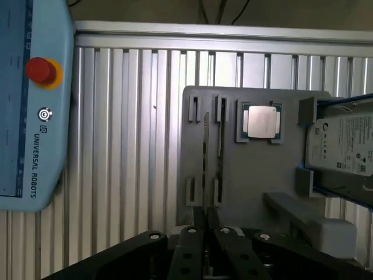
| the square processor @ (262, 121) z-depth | 0.303 m |
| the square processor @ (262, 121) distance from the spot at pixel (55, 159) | 0.266 m |
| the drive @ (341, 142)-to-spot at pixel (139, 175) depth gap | 0.079 m |
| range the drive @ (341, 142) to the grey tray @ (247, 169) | 0.115 m |
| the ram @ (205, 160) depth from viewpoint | 0.316 m |
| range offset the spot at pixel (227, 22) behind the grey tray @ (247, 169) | 0.818 m |
